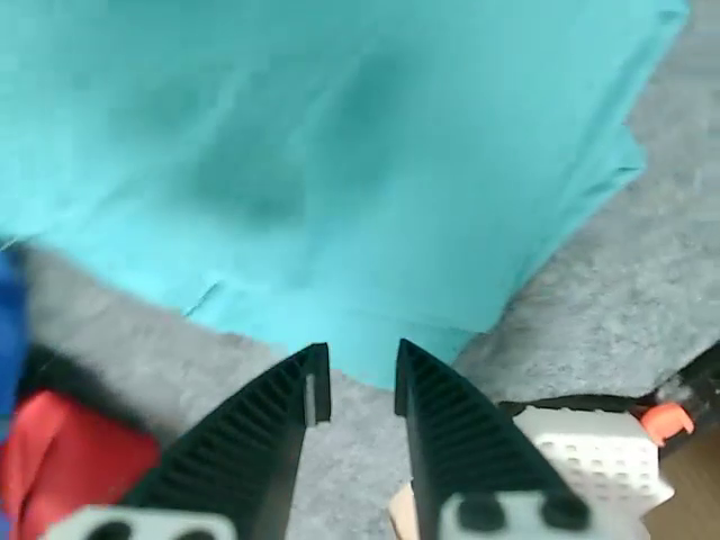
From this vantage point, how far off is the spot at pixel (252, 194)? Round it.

16 cm

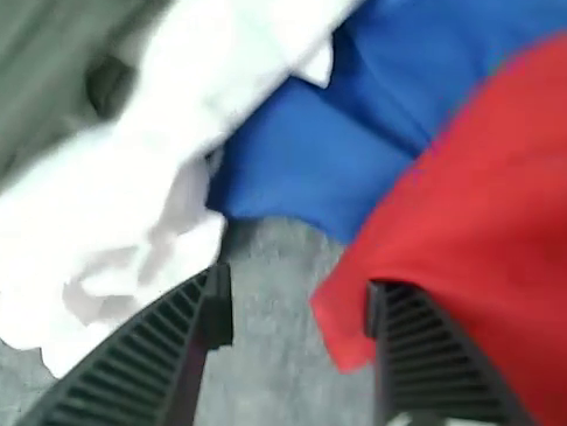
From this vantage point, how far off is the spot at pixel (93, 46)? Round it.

20 cm

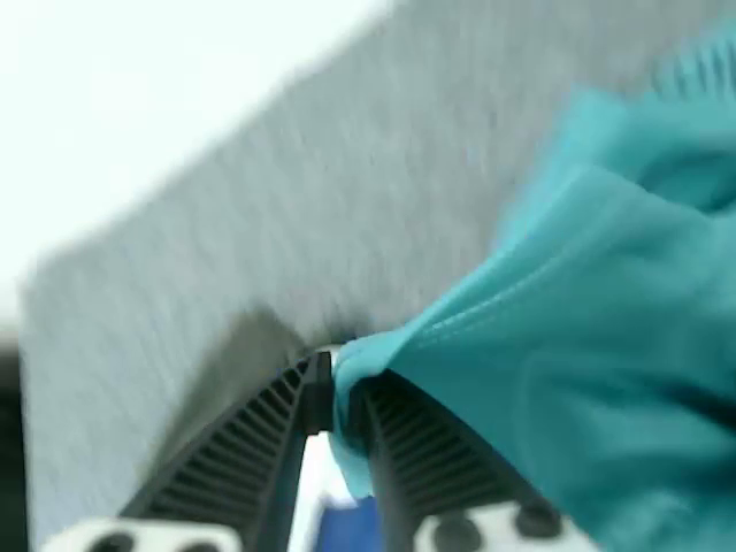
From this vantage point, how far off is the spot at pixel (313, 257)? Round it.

40 cm

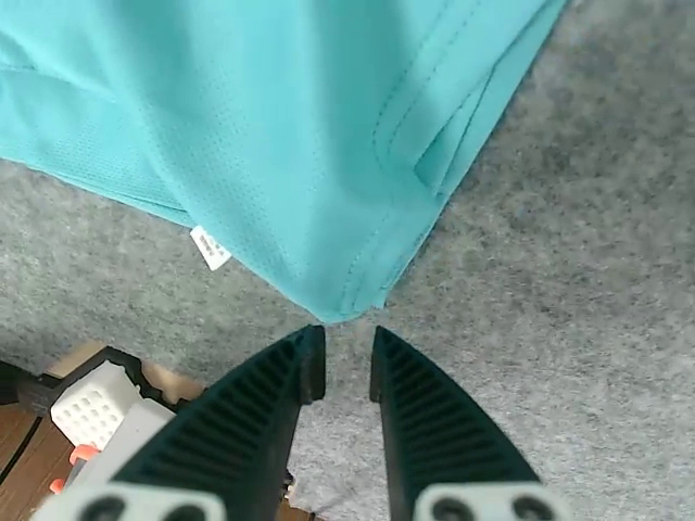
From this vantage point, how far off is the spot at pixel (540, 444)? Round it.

22 cm

